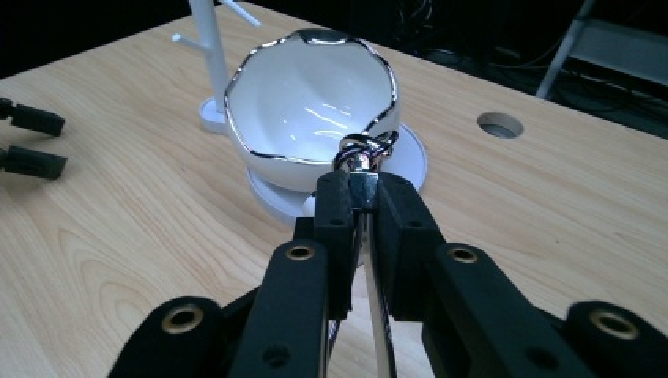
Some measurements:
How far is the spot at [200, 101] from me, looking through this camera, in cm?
41.3 cm.
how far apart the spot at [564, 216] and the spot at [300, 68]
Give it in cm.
26.2 cm.
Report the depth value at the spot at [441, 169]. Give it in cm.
33.0 cm.
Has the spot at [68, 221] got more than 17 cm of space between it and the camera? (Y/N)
Y.
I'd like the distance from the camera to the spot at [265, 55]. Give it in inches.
11.1 in.
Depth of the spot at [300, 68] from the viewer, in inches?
12.0 in.
